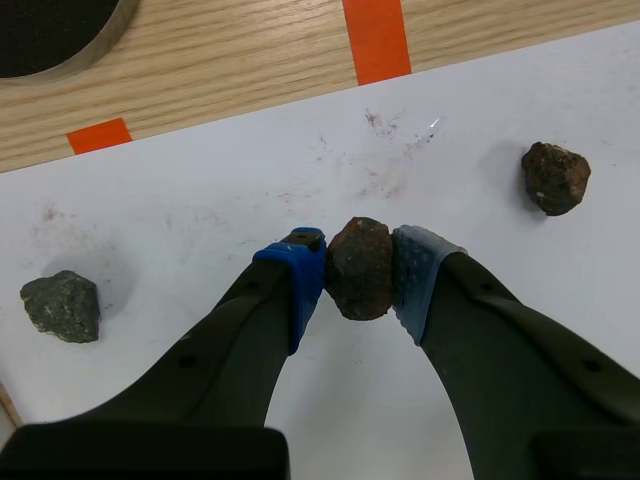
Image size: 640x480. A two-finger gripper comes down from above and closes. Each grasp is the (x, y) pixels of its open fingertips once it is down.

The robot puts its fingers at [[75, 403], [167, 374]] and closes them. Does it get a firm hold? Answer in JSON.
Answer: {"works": false, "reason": "misses"}

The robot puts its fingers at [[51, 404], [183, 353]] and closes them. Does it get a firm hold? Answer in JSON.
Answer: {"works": false, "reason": "misses"}

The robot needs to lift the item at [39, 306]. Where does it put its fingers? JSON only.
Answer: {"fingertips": [[21, 321], [125, 289]]}

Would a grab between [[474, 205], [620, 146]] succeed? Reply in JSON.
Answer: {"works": true}

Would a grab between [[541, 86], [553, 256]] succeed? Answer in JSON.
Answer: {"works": true}

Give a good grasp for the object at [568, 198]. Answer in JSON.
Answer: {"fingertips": [[500, 180], [593, 176]]}

